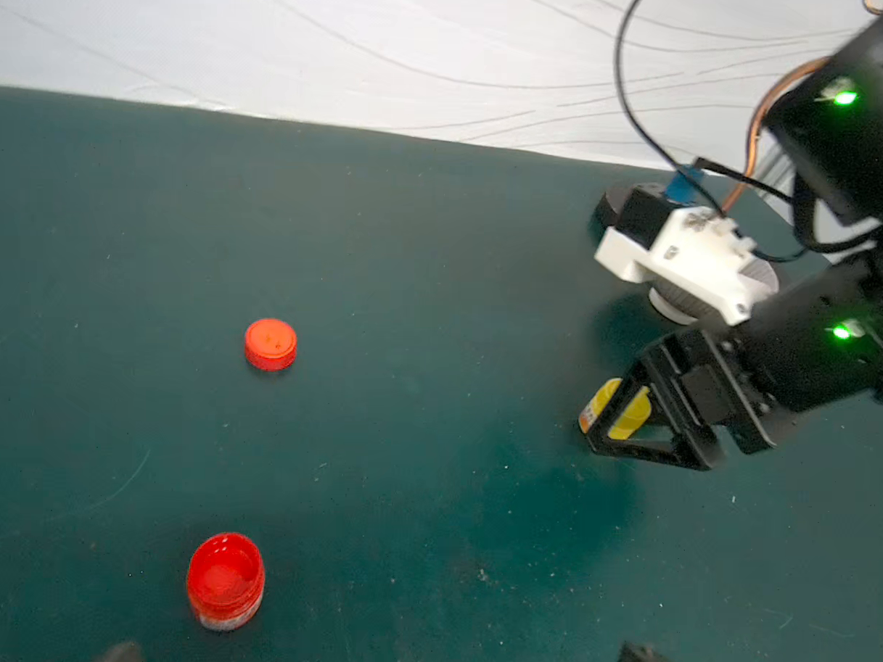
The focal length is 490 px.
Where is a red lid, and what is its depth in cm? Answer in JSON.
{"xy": [224, 571], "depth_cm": 21.1}
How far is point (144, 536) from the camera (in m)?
0.238
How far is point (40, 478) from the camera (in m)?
0.242
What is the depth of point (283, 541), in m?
0.251
